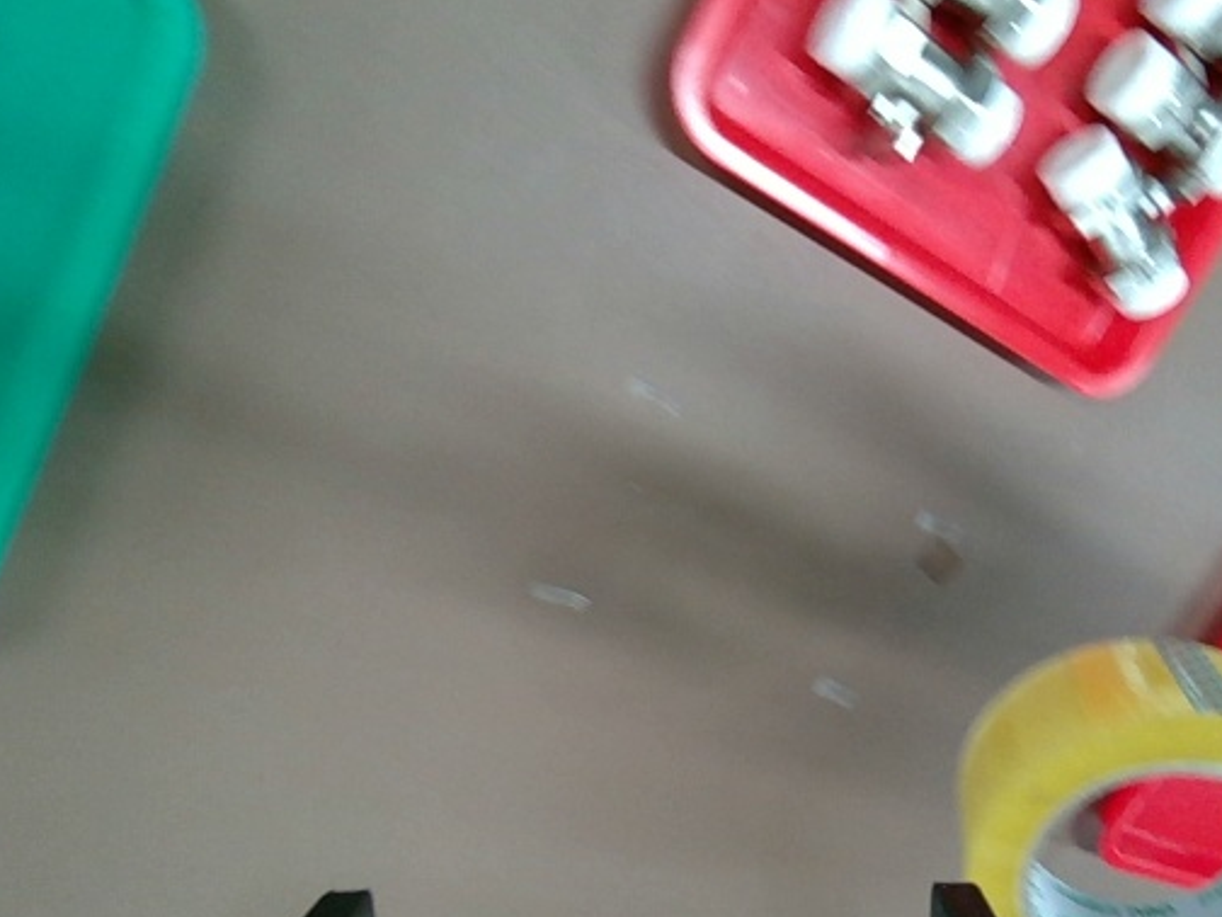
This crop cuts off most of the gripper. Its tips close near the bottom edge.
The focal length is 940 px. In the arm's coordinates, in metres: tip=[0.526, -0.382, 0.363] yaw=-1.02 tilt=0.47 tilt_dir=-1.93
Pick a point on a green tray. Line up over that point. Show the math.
Green tray: at (66, 54)
Going straight down, the gripper lands at: (476, 371)
Error right in the image ≈ -0.144 m
Error up in the image ≈ 0.146 m
Image right, in the arm's axes = (cos(yaw), sin(yaw)) = (cos(-1.02), sin(-1.02)) = (0.523, -0.852)
Image up, in the arm's axes = (-sin(yaw), cos(yaw)) = (0.852, 0.523)
Move = error right * image right + error up * image up = -0.144 * (0.523, -0.852) + 0.146 * (0.852, 0.523) = (0.049, 0.199) m
Target = tip + move = (0.526, -0.382) + (0.049, 0.199) = (0.575, -0.183) m
Distance to move = sqrt(0.049^2 + 0.199^2) = 0.205 m
Lined up before moving (within 0.02 m)? 0.205 >= 0.02, so no
